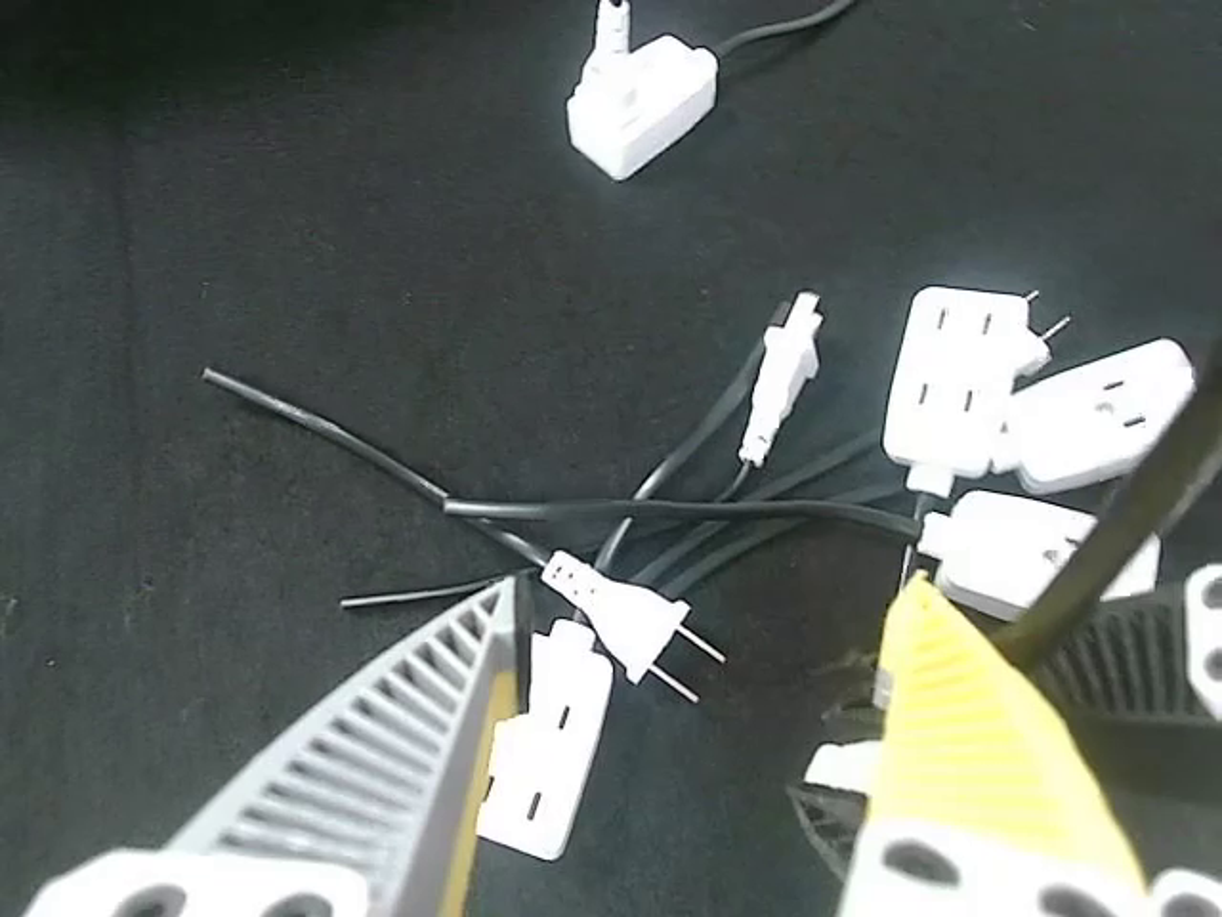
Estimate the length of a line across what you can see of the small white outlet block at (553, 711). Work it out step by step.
Physical span: about 5.6 cm
Edge pixels: (513, 846), (580, 625)
Span in the image = sqrt((580 - 513)^2 + (846 - 625)^2) = 231 px
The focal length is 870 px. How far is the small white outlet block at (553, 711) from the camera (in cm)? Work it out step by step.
Depth = focal length * physical span / span in the image = 870 * 5.6 / 231 = 21.1 cm
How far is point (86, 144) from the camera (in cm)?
33.0
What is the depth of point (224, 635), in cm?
25.0
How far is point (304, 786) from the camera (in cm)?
8.4
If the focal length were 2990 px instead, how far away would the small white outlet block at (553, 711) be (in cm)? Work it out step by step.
Depth = focal length * physical span / span in the image = 2990 * 5.6 / 231 = 72.5 cm
